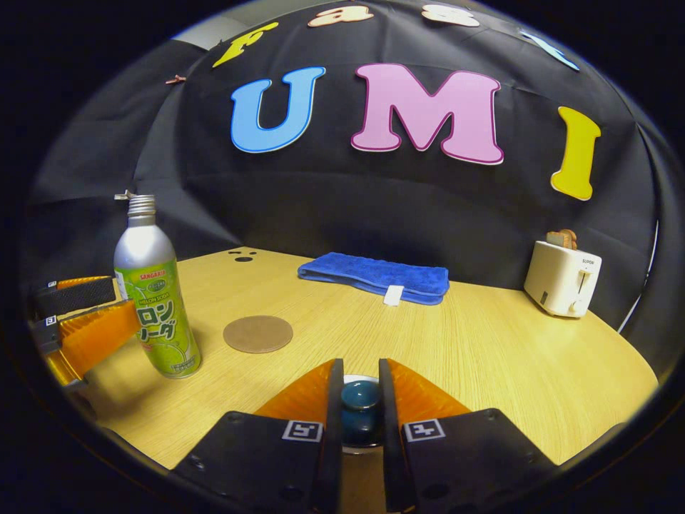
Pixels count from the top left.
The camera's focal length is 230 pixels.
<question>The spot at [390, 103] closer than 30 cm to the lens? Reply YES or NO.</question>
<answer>NO.</answer>
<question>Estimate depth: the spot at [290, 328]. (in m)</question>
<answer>Somewhere near 0.306 m.</answer>
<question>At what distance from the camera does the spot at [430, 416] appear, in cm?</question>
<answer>6.7 cm or so.</answer>
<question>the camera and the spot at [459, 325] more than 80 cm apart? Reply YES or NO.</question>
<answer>NO.</answer>
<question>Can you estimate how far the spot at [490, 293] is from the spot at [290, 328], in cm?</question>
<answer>About 51.0 cm, straight-line.</answer>
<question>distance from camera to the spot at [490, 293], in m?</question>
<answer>Maybe 0.507 m.</answer>
